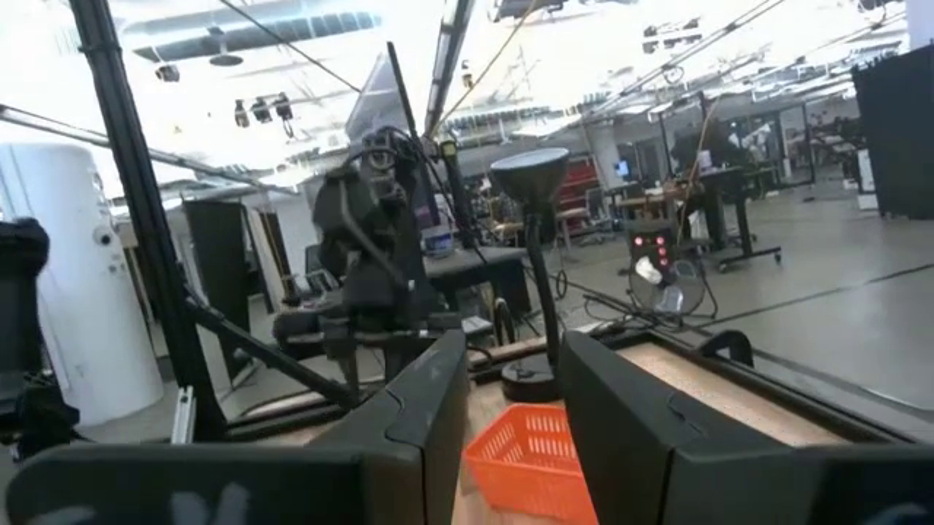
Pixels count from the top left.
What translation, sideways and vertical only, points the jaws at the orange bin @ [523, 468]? right: 3.6 centimeters and down: 25.1 centimeters
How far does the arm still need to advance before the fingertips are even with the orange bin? roughly 22.2 centimeters
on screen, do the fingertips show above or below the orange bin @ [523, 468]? above
